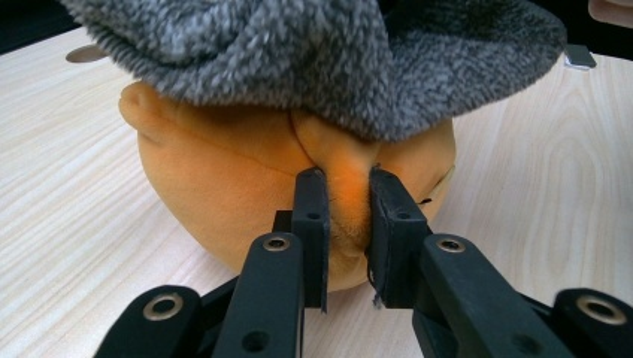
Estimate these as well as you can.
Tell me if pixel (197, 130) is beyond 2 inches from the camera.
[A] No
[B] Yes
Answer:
[B]
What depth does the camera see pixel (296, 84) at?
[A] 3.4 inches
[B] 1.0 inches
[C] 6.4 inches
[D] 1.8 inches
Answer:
[A]
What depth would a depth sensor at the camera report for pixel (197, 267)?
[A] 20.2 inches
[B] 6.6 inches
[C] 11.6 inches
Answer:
[B]
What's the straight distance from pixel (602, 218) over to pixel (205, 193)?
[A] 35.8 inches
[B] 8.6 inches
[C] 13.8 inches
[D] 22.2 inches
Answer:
[B]
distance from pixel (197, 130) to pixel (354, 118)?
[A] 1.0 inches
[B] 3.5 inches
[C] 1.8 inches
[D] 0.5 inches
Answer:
[C]
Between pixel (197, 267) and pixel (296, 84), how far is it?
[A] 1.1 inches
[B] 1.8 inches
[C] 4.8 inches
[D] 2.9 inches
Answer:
[C]
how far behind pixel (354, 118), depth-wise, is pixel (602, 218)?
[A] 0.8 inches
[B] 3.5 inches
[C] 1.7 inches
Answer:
[B]
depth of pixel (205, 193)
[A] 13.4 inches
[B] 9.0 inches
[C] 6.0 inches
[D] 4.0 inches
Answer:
[D]
